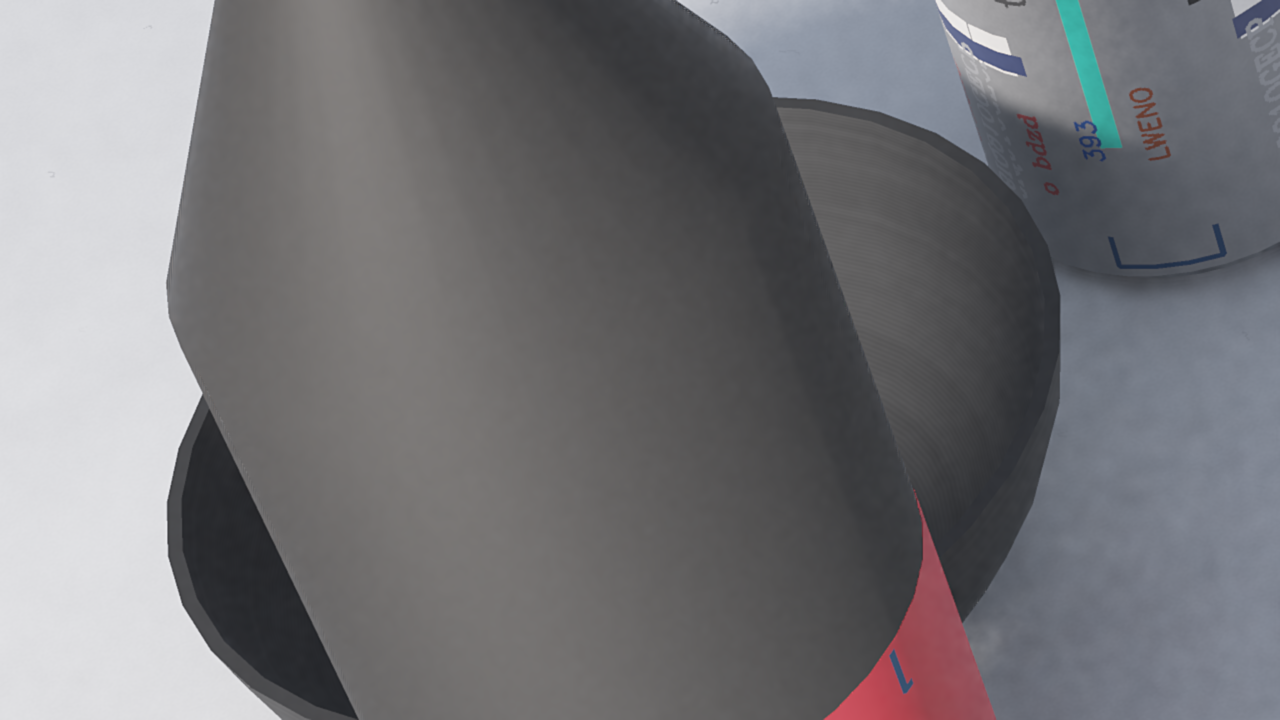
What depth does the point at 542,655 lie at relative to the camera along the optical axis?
0.653 meters

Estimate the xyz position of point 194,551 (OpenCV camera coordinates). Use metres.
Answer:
(-0.084, 0.036, 0.903)

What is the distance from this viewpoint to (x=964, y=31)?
93.8cm

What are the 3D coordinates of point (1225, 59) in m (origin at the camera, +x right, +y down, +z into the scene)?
(0.112, -0.058, 0.923)

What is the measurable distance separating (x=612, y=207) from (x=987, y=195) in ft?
0.959

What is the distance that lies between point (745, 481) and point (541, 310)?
4.4 cm

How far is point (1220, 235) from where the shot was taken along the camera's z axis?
3.110 ft

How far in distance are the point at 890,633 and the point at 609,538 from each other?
0.059 m

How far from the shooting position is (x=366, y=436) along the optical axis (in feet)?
2.066

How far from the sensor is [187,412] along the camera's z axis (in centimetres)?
102.5

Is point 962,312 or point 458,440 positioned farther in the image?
point 962,312

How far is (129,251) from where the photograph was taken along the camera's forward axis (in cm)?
107.4

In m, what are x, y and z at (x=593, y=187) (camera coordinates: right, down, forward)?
(-0.006, -0.022, 0.623)

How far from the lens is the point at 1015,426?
2.956 ft

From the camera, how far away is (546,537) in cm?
63.9

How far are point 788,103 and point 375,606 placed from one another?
306mm

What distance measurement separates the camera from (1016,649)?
899 mm

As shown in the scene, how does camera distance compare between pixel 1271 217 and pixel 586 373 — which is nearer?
pixel 586 373

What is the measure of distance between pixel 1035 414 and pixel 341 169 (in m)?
0.262

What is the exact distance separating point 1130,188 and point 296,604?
0.596 ft
